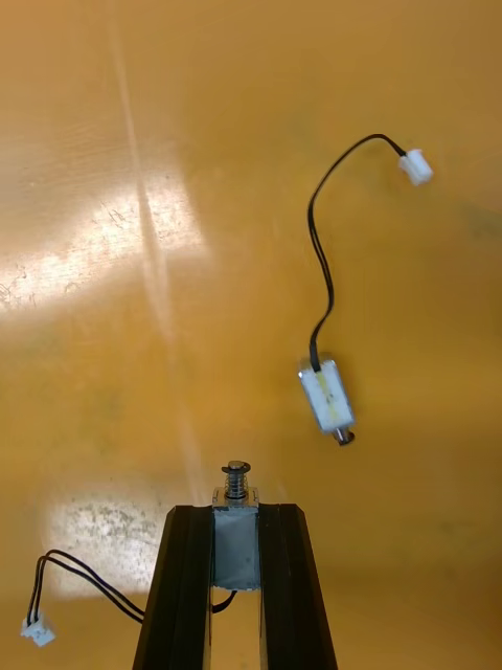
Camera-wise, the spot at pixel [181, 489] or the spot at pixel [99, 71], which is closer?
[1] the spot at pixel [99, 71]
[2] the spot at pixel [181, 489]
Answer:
1
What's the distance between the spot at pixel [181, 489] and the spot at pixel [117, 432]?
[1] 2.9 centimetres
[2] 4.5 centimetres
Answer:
1
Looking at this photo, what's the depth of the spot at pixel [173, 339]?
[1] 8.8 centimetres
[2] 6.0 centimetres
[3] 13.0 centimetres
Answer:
3
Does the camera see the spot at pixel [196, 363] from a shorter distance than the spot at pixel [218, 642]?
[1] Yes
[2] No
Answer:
1
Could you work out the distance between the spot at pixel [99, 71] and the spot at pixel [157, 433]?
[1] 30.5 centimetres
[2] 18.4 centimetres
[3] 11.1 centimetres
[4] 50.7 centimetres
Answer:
3
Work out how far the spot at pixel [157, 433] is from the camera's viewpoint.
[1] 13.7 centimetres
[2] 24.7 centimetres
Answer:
1
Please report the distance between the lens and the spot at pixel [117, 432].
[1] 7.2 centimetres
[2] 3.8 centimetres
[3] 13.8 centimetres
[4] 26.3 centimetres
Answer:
3
